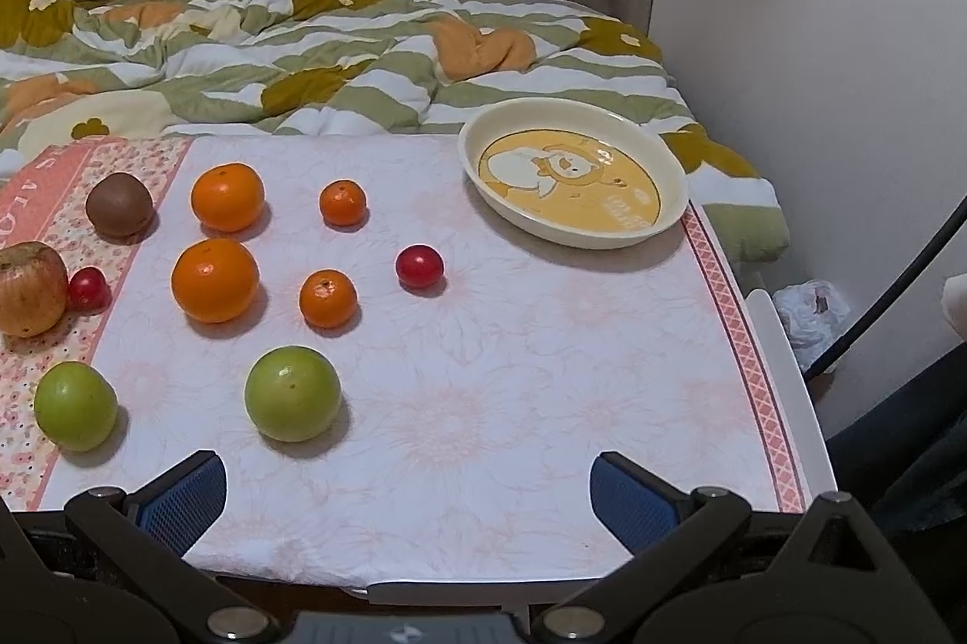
<question>Distance between the plastic bag located at (811, 311) and the cream oval ceramic dish located at (572, 173) please</question>
<answer>Close to 55.9 cm.</answer>
<question>Is it the plastic bag located at (811, 311) or the cream oval ceramic dish that's closer to the camera?</question>
<answer>The cream oval ceramic dish is closer to the camera.</answer>
<question>width of the green apple located at (290, 384)?</question>
<answer>About 5.2 cm across.</answer>
